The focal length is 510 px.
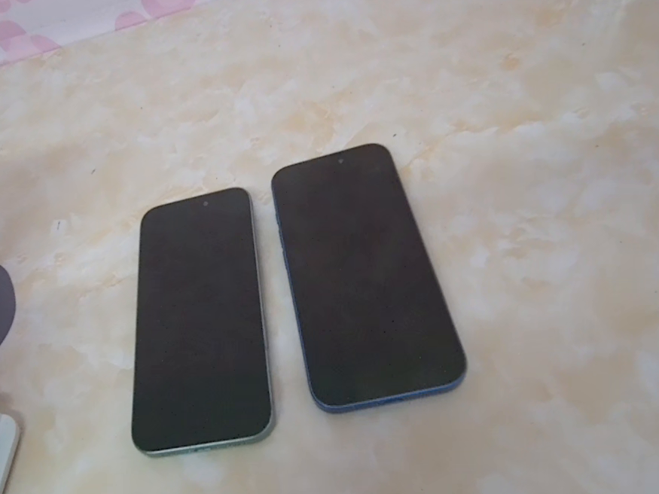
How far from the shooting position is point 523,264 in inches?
10.82

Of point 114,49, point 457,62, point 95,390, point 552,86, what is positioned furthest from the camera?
point 114,49

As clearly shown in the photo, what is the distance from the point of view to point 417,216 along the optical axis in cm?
29.9

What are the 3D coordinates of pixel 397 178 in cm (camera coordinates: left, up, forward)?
(-3.4, 3.5, 30.3)

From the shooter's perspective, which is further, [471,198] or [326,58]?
[326,58]

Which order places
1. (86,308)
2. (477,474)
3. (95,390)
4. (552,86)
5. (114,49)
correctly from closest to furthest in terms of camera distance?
(477,474)
(95,390)
(86,308)
(552,86)
(114,49)

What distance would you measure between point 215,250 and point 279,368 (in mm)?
77

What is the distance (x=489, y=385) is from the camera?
23.9 cm

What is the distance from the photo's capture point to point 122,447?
22.8 centimetres

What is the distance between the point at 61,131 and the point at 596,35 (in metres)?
0.374

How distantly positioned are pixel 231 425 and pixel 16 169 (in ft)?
0.889

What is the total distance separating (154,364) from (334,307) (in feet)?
0.315

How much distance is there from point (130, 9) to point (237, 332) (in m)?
0.367

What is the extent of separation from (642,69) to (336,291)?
0.225 m

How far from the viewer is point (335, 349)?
245 mm

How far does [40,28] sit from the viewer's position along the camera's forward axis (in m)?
0.466

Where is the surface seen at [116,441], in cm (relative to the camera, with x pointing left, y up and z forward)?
(10.6, -9.1, 23.0)

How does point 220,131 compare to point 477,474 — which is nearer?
point 477,474

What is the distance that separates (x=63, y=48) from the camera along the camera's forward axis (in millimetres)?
445

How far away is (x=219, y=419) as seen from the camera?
0.745 ft

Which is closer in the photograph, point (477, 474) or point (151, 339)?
point (477, 474)

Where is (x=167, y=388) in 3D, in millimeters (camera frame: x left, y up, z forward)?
(81, -66, 237)

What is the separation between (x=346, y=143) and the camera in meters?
0.338
